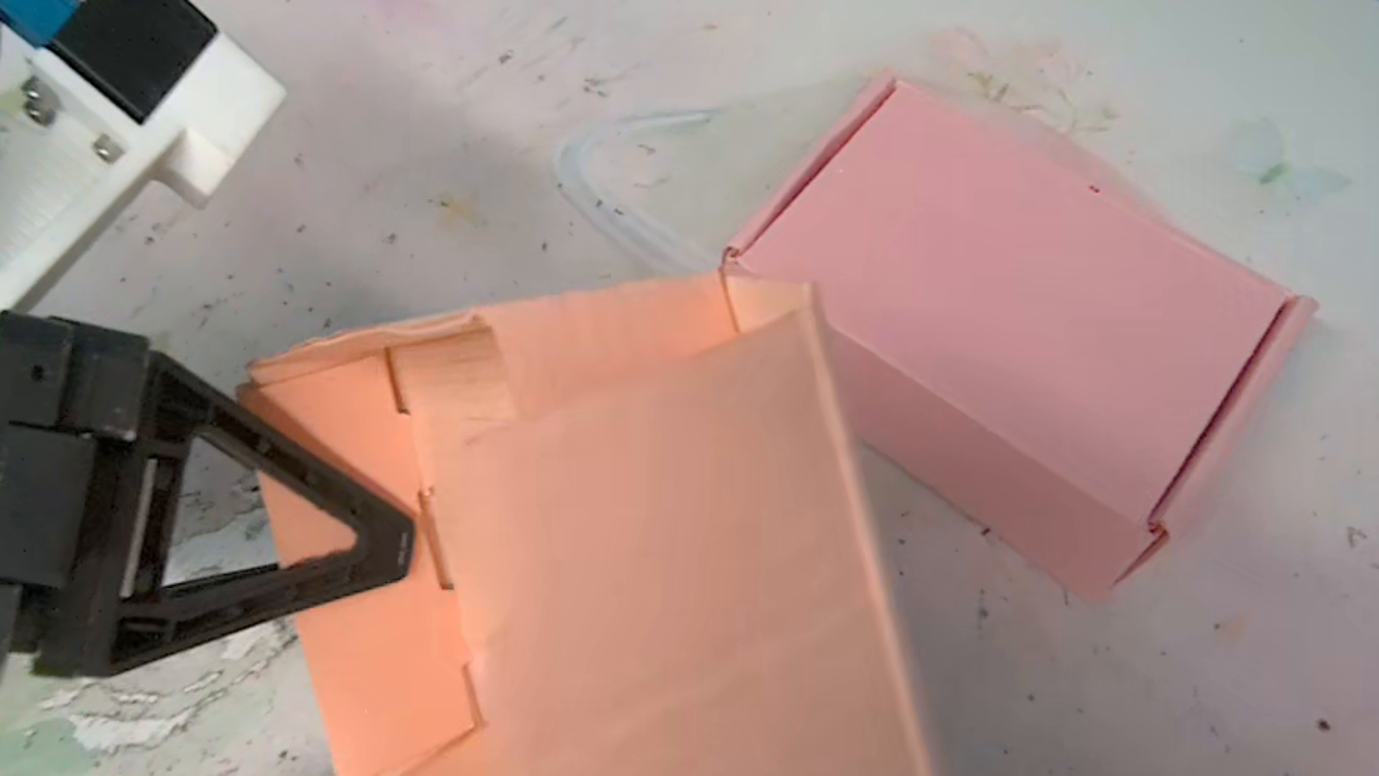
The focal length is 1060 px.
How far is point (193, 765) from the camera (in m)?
0.323
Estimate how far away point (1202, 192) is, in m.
0.414
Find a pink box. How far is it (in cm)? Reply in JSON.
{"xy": [1060, 355], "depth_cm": 33.0}
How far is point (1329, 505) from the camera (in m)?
0.346
